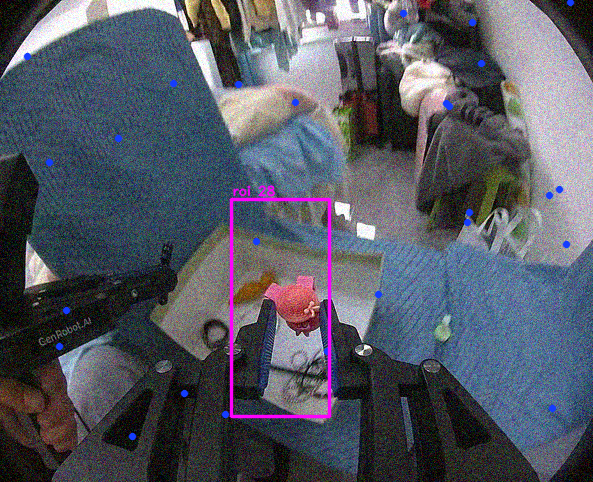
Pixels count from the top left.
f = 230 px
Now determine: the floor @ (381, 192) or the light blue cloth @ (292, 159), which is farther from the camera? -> The floor.
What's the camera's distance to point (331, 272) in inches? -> Estimated at 11.3 inches.
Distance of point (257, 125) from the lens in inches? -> Estimated at 17.1 inches.
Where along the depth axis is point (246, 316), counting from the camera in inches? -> Somewhere near 13.4 inches.
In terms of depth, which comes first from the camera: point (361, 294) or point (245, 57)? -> Point (361, 294) sits closer.
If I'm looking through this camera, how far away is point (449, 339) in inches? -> Close to 9.2 inches.
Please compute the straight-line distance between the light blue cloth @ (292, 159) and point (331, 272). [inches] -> ~13.8 inches
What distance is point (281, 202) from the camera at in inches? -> Approximately 21.7 inches.
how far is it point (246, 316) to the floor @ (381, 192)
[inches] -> Best guess: 41.8 inches.
